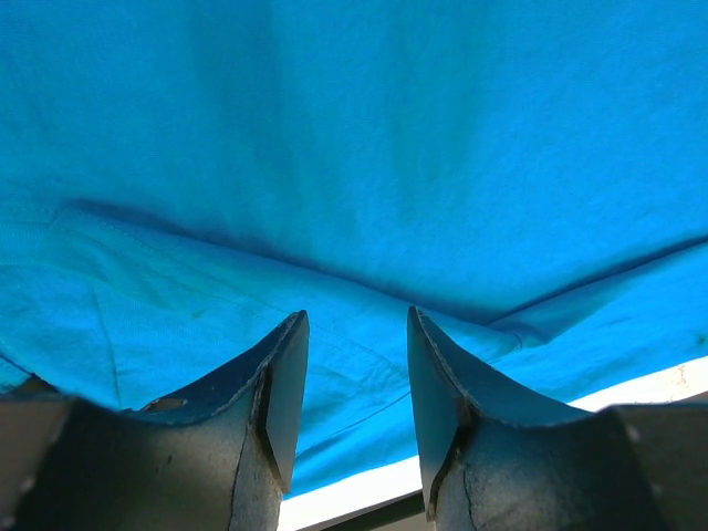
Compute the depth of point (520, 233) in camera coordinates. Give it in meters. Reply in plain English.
Point (520, 233) appears at a camera distance of 0.192 m.
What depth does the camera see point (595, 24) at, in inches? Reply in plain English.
The z-distance from the camera to point (595, 24) is 5.8 in.
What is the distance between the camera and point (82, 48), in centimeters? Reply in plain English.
Relative to the camera, point (82, 48) sits at a depth of 11.5 cm.
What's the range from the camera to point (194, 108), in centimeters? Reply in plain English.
From the viewpoint of this photo, point (194, 108) is 13.0 cm away.
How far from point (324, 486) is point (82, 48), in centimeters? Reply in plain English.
Measured in 3D, the distance from point (82, 48) to point (324, 486) is 24.4 cm.
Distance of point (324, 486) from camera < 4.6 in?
no
